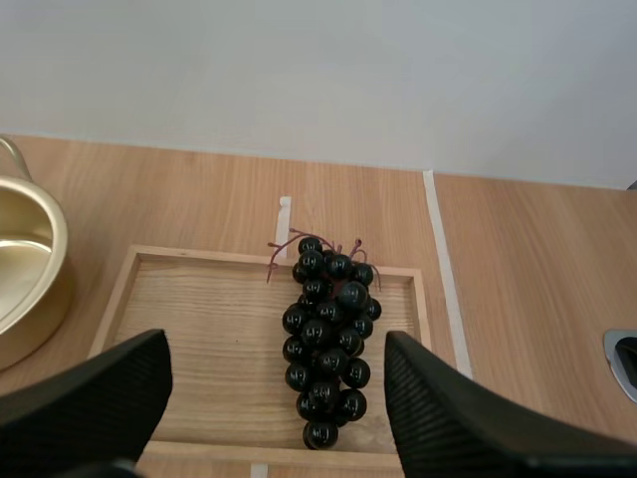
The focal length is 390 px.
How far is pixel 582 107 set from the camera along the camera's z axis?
0.377 metres

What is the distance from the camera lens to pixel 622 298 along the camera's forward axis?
15.03 inches

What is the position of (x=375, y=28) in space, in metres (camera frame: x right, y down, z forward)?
(0.046, -0.179, 0.319)

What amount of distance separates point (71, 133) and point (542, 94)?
1.624 feet

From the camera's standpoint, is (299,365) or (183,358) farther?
(183,358)

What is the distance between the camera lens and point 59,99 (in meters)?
0.388

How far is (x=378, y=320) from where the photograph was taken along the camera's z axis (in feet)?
1.100

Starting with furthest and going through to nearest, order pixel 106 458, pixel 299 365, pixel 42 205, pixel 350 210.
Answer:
pixel 350 210 > pixel 42 205 > pixel 299 365 > pixel 106 458

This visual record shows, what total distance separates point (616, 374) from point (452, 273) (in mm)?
160

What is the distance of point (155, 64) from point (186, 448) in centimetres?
32.3

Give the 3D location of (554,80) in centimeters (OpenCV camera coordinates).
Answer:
(21.7, -15.1, 35.3)

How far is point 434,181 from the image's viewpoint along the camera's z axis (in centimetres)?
45.1

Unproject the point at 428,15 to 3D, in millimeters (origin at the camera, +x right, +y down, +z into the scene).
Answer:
(87, -184, 309)

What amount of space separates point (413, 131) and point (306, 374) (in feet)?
0.910

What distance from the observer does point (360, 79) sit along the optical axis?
1.179ft

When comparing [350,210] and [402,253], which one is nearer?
[402,253]

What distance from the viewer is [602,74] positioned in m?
0.347

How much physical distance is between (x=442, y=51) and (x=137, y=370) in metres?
0.345

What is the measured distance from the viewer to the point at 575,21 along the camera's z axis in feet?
1.016

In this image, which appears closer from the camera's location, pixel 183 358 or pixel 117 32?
pixel 183 358

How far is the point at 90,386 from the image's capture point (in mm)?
78

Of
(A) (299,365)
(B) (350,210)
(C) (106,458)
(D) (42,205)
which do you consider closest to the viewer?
(C) (106,458)

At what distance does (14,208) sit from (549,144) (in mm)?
522
